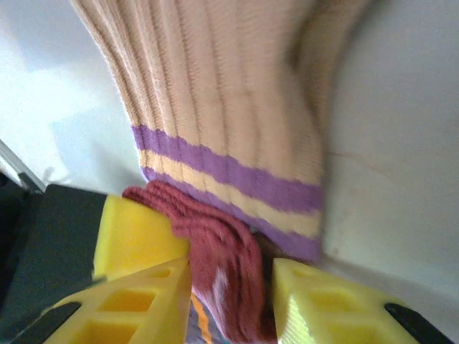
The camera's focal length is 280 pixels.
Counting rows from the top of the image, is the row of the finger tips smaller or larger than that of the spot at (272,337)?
Smaller.
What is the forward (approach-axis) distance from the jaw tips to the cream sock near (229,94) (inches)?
0.5 in.
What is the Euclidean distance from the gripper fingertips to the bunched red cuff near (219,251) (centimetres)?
0.9 cm.
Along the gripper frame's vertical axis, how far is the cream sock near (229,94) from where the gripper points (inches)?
Up: 2.2 in.
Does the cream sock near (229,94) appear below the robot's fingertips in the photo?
No.
